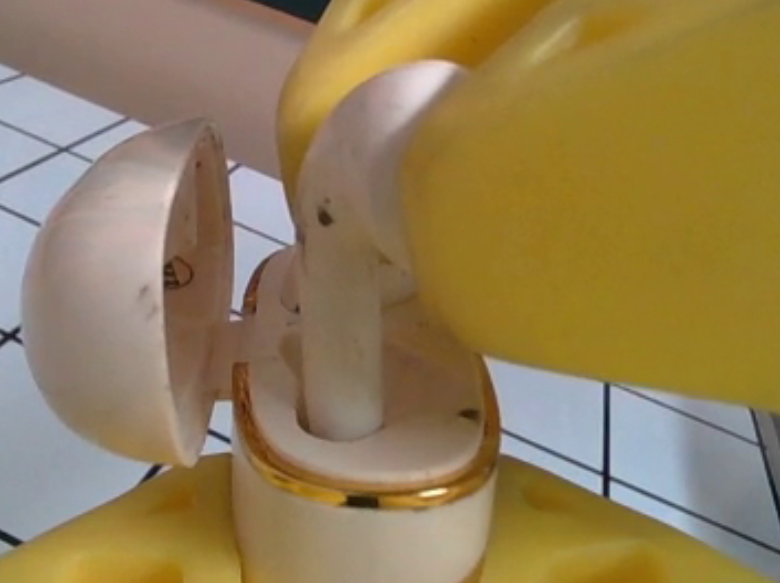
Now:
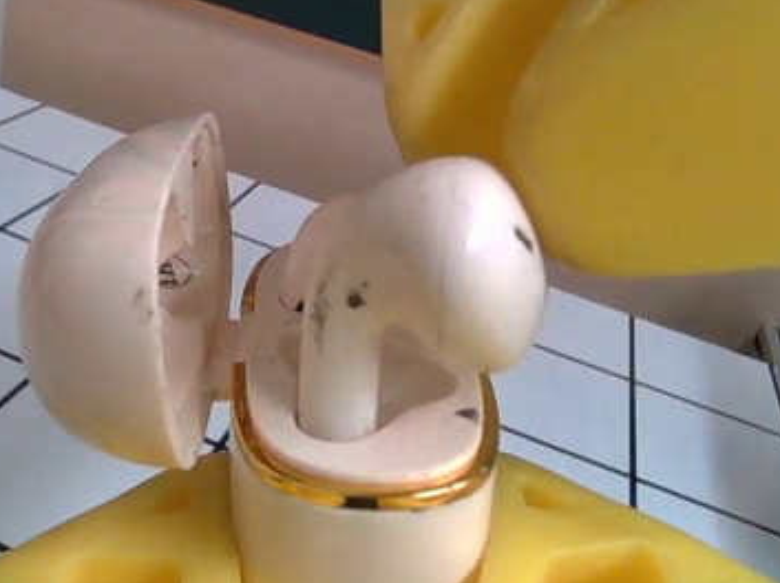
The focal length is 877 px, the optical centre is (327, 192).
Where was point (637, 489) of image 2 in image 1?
[610, 487]
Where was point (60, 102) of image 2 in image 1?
[40, 73]
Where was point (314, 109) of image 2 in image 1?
hidden
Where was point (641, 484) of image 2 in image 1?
[614, 483]
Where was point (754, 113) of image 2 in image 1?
moved
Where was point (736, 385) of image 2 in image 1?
hidden
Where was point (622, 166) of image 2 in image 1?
moved
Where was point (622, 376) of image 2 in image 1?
hidden
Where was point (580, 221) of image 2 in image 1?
moved
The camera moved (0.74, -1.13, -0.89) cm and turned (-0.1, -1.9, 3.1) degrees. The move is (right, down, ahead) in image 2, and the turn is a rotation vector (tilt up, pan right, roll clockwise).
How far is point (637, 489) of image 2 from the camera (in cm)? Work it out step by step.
Same point in image 1: (610, 487)
Lens distortion: small
With the camera's turn undone = (610, 487) rotated by (0.1, 1.9, -3.1) degrees = (658, 472)
Shift in x = 658 - 637 = 21 px
Pixels from centre = 658 - 327 = 331 px
Depth = (focal length × move right - pixels from centre × move ahead) / shift = (877 × 0.74 - 331 × (-0.89)) / 21 = (648.98 - (-294.59)) / 21 = 943.57 / 21 = 44.9 cm
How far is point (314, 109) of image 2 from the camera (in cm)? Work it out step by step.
Same point in image 1: hidden, so can't triangulate
Depth ≈ 73.8 cm
